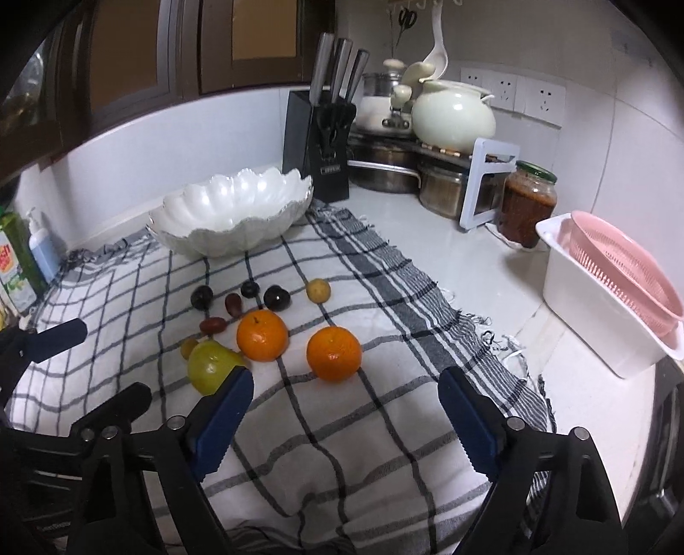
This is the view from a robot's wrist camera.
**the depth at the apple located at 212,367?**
0.172 m

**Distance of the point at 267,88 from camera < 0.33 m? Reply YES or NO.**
NO

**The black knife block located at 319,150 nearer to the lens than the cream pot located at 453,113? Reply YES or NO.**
NO

